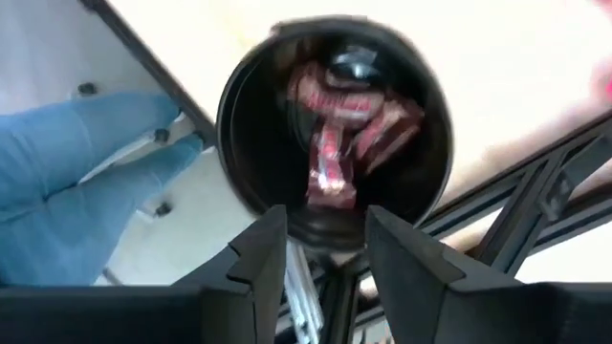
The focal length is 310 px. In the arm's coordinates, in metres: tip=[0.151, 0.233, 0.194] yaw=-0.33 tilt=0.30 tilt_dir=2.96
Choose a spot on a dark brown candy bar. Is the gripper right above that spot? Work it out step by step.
Dark brown candy bar: pixel (332, 192)
Spot straight below the gripper: (377, 116)
Gap right in the picture ≈ -0.026 m
Gap up in the picture ≈ -0.054 m
Picture right, in the arm's axes = (cos(yaw), sin(yaw)) = (cos(-0.33), sin(-0.33)) = (0.946, -0.324)
Picture up, in the arm's axes = (-sin(yaw), cos(yaw)) = (0.324, 0.946)
Move = gap right * picture right + gap up * picture up = -0.026 * (0.946, -0.324) + (-0.054) * (0.324, 0.946) = (-0.042, -0.043) m
New position = tip + move = (0.151, 0.233) + (-0.042, -0.043) = (0.109, 0.190) m
Distance to move = sqrt((-0.042)^2 + (-0.043)^2) = 0.060 m
Lined up (within 0.02 m)? 0.060 >= 0.02, so no
